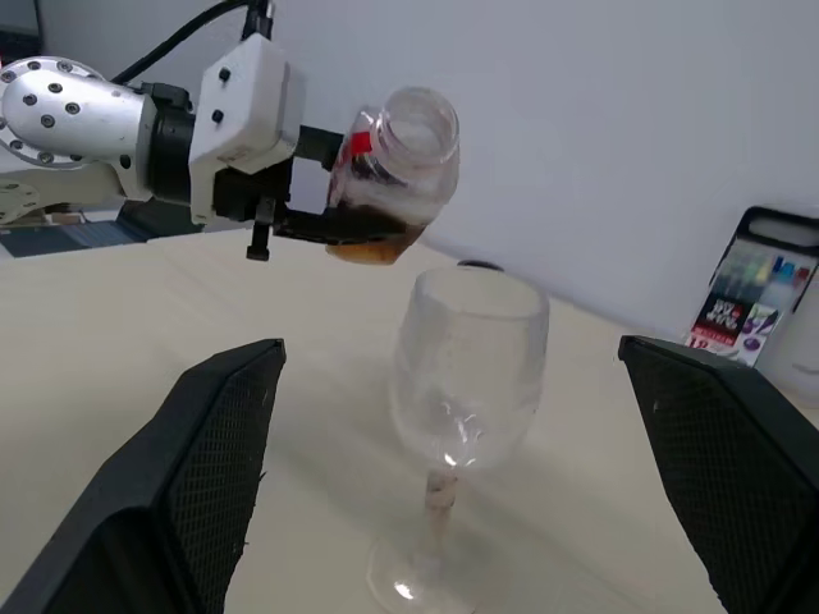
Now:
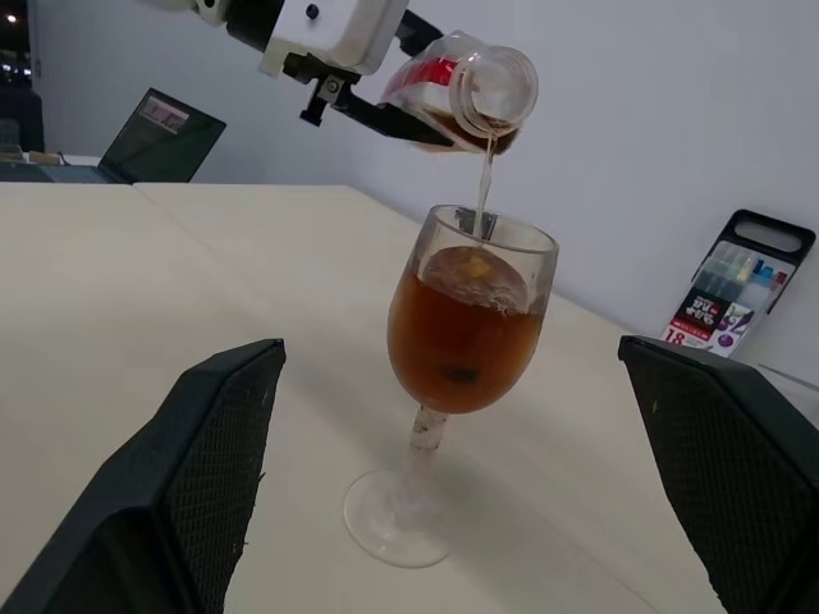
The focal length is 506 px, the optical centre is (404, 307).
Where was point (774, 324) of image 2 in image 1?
[802, 322]
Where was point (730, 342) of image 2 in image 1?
[756, 345]
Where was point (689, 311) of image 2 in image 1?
[709, 316]
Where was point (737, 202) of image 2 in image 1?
[748, 199]
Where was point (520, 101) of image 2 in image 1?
moved
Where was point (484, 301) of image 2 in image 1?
moved
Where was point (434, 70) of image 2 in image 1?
moved
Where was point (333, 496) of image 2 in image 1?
[355, 558]
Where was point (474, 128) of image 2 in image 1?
moved
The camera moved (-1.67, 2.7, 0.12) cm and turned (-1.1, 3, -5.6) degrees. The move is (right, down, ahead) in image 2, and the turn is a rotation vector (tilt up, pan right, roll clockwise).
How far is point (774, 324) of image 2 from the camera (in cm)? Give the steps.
Same point in image 1: (802, 322)
Lens distortion: small
Without the rotation = (802, 322) rotated by (1.1, -3, 5.6) degrees = (758, 348)
Disparity in y = 348 − 324 = 24 px
Pixels from centre = 348 − 307 = 41 px
Depth = (focal length × move down − pixels from centre × move ahead) ÷ disparity = (506 × 2.7 − 41 × 0.12) ÷ 24 = (1366.2 − 4.92) ÷ 24 = 1361.28 ÷ 24 = 56.7 cm
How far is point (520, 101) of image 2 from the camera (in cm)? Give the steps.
Same point in image 1: it moved, so can't triangulate
Depth by eye ≈ 21.9 cm
